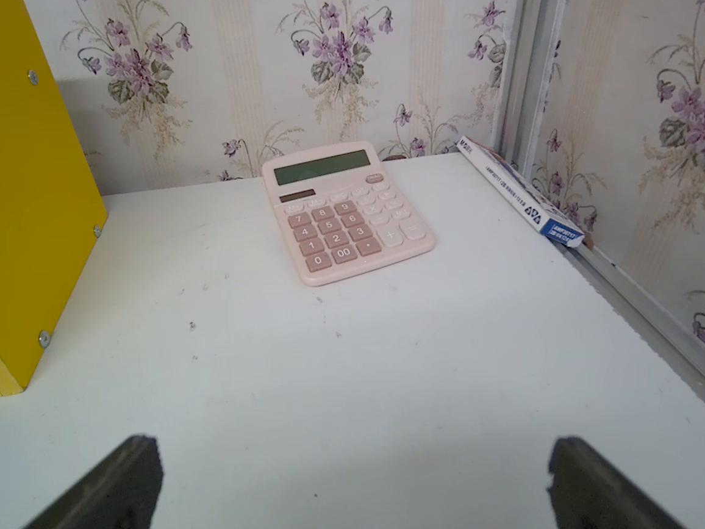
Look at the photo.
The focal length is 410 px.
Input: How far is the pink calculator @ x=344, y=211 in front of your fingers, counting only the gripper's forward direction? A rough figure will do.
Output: around 269 millimeters
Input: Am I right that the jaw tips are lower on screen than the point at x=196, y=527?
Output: no
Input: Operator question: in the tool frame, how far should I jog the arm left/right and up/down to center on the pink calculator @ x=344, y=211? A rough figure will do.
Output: left by 3 millimeters, down by 66 millimeters
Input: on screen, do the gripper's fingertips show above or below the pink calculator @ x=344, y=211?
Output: below
